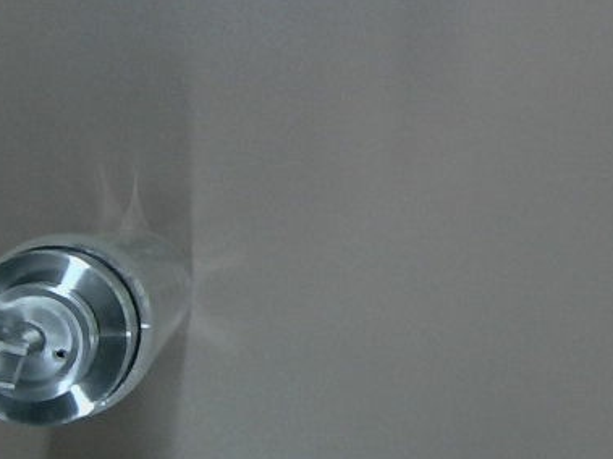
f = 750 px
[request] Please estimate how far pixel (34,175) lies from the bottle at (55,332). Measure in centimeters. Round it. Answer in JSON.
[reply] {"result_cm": 19}
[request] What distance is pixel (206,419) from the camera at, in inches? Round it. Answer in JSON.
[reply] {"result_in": 15}
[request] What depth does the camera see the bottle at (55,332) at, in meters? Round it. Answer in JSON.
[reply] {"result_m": 0.21}
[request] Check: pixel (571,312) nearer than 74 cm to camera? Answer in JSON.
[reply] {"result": true}
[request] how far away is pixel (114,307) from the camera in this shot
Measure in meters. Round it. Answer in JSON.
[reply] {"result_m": 0.22}
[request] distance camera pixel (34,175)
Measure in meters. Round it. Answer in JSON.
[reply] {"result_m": 0.38}
